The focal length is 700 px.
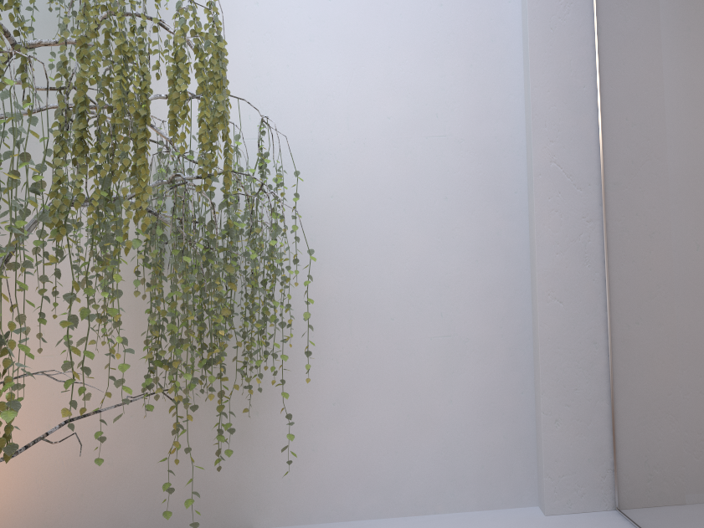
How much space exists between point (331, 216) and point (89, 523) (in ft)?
5.01

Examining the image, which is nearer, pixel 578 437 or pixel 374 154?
pixel 578 437

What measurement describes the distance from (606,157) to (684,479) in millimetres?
1388

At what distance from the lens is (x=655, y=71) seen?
2083 millimetres

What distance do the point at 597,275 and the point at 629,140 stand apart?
24.3 inches

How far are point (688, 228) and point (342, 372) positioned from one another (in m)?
1.64

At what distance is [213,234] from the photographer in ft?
8.16

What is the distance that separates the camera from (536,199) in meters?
2.84

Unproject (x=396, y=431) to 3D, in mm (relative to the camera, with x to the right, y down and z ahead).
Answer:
(196, 700, 2961)

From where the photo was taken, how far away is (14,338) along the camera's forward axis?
321 cm

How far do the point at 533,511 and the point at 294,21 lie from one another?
2.35 m

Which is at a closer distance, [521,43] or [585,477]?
[585,477]

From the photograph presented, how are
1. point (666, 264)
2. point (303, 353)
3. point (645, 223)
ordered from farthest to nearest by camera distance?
point (303, 353) > point (645, 223) > point (666, 264)

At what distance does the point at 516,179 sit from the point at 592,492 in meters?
1.37

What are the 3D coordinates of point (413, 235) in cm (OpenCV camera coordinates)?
(26, -12, 307)

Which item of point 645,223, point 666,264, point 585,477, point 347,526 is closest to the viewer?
point 666,264

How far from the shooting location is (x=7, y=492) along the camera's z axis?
312cm

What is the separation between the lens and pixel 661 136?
2.02 meters

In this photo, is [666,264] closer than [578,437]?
Yes

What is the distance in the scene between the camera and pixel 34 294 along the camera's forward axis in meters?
3.22

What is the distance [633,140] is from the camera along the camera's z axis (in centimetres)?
234

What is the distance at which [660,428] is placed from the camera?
205 centimetres

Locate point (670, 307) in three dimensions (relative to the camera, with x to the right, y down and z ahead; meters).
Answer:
(0.94, 0.13, 1.95)
